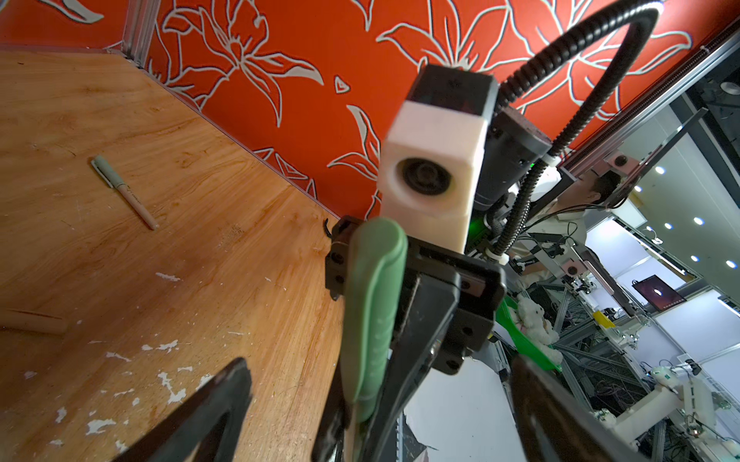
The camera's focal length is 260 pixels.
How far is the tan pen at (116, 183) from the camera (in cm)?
37.1
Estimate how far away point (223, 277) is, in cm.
40.5
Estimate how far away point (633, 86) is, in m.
0.585
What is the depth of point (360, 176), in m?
0.753
